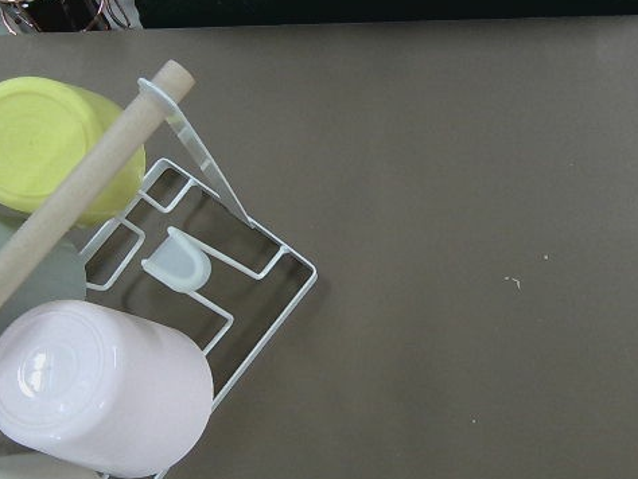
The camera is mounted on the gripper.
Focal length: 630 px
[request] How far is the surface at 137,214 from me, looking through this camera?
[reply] 42.6 cm
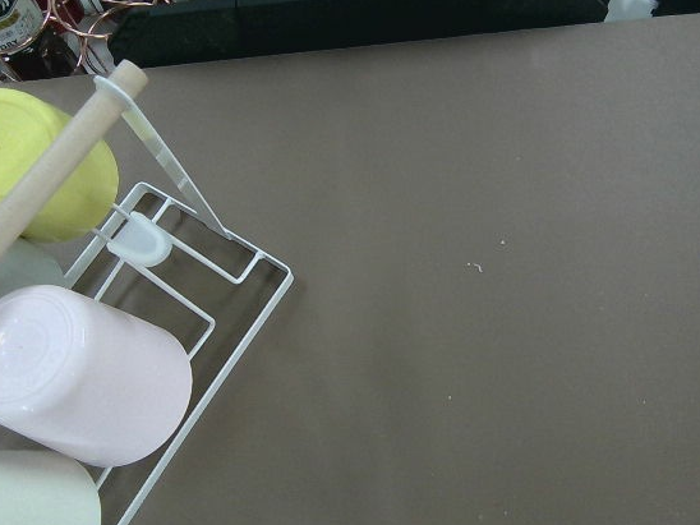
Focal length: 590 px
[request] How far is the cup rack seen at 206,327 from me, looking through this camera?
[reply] 40.5 cm
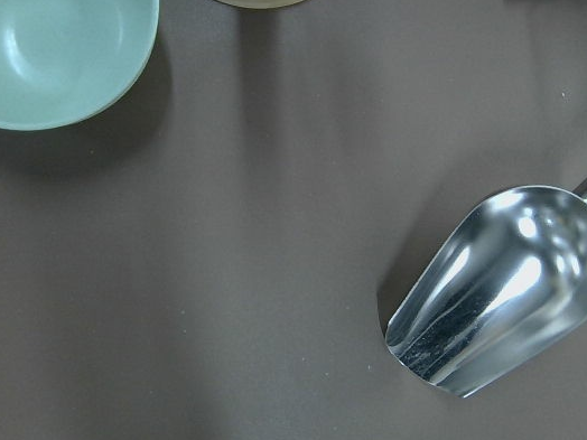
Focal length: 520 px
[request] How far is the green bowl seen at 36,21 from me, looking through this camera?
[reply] 30.9 cm
